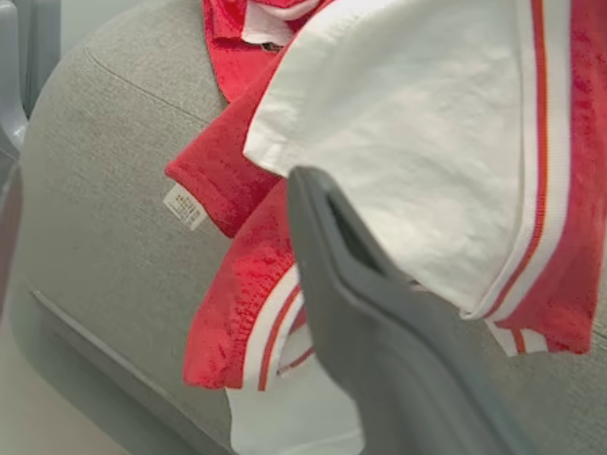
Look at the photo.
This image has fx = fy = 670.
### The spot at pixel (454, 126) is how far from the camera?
About 26.1 cm from the camera.

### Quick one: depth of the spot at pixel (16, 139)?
Its depth is about 74.3 cm.

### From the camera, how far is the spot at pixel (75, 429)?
I'd estimate 58.0 cm.

